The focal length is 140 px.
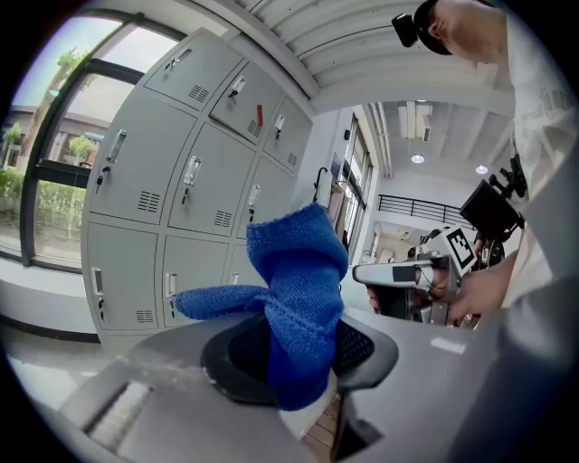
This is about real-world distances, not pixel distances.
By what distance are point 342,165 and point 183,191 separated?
2400 millimetres

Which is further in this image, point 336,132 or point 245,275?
point 336,132

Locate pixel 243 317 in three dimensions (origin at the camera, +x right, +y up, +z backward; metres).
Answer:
(-0.030, -0.052, -0.074)

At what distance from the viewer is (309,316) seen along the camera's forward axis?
0.233ft

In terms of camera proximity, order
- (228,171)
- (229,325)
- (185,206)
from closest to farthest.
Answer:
1. (229,325)
2. (185,206)
3. (228,171)

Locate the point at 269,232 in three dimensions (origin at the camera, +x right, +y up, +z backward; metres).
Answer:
(-0.014, 0.000, -0.081)

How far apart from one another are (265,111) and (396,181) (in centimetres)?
601.1

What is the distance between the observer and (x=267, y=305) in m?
0.079

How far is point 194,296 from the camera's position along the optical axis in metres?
0.081

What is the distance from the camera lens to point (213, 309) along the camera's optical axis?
3.10 inches

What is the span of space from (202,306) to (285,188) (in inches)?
30.39

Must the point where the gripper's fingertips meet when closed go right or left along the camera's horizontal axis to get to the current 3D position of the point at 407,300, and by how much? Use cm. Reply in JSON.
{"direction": "right", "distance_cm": 15.2}

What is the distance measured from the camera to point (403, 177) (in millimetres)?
4296

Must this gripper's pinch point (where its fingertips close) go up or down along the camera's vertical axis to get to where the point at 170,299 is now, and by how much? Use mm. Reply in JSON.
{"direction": "down", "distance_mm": 223}

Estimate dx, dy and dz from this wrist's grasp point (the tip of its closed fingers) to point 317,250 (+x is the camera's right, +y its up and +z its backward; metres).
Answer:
(0.008, 0.043, 0.027)

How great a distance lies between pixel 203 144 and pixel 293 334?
63.1cm

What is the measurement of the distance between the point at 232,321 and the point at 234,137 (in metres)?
0.671

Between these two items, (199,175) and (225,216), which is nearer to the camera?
(199,175)

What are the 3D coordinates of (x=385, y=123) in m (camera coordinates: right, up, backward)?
(2.829, 3.326, -2.964)

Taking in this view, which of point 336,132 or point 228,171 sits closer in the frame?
point 228,171

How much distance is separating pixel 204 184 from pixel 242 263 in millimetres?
416

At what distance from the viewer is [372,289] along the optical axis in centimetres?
16.7

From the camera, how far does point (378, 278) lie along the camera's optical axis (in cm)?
14.5

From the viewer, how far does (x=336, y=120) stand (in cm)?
178.1

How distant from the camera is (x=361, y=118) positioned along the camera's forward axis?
3.011 m

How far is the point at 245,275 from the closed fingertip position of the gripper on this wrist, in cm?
67.0

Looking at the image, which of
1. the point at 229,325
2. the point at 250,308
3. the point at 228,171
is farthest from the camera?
the point at 228,171
